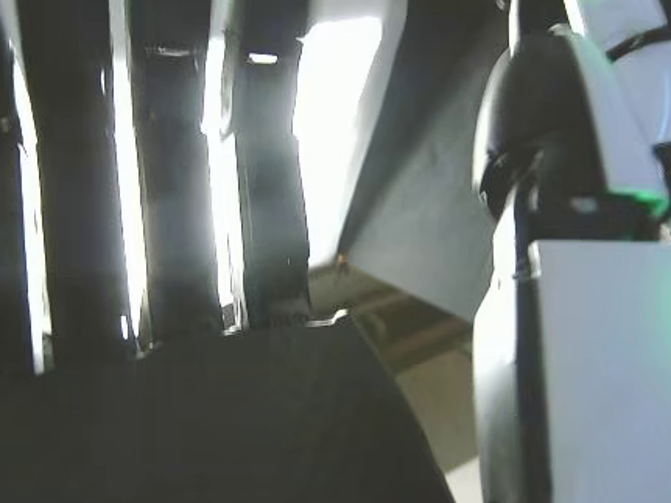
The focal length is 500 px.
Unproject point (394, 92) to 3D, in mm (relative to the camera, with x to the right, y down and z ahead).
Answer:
(100, -271, 870)

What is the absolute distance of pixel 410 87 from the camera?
874mm

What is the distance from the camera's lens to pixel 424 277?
1064 millimetres

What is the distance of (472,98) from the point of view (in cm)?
84.2

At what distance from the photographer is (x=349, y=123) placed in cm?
84.4

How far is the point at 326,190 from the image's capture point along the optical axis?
94.9cm

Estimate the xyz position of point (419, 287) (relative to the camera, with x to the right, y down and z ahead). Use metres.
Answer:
(0.177, 0.077, 1.082)

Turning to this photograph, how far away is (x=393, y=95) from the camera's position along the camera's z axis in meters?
0.88

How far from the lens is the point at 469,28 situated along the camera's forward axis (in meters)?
0.79

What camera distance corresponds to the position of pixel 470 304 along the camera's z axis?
3.335 ft

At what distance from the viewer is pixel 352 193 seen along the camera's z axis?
1027mm
